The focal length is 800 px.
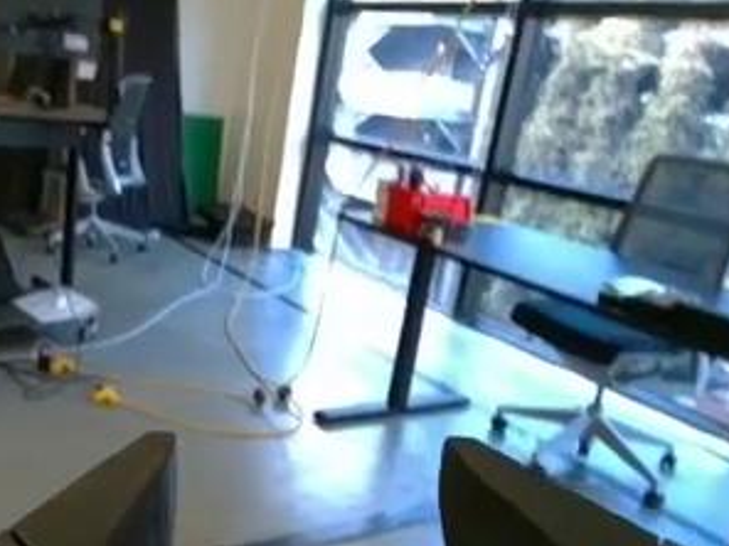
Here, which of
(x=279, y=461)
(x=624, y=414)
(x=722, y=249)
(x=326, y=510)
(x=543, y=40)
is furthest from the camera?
(x=543, y=40)

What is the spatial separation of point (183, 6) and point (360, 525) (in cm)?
390.9

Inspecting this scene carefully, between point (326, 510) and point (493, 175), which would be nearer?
point (326, 510)

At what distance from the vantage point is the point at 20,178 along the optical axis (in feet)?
11.544

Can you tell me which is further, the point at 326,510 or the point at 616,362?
the point at 616,362

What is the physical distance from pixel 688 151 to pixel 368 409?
6.078 ft

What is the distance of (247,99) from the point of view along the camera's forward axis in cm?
540.6

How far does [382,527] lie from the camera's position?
7.773 ft

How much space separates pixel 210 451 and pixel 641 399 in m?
1.949

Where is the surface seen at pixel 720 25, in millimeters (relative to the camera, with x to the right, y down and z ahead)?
(1465, -1031, 3711)

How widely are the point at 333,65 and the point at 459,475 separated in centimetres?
544.8

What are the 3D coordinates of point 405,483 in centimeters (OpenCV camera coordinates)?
(12.8, 70.8, 269.0)

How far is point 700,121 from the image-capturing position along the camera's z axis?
12.336 feet

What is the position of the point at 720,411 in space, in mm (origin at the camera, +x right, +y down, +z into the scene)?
(1500, 607, 3665)

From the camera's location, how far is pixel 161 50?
511.9cm

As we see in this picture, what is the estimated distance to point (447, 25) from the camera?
4.736 meters

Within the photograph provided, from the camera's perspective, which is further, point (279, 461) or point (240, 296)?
point (240, 296)

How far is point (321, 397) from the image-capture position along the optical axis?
3.228 meters

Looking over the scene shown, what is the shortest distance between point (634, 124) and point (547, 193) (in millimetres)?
518

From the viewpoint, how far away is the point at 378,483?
264.9cm

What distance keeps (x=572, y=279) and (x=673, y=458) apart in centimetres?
124.4

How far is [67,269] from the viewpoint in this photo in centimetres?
348.8

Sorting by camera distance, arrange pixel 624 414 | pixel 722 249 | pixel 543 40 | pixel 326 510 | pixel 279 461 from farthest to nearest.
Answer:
pixel 543 40 → pixel 624 414 → pixel 722 249 → pixel 279 461 → pixel 326 510
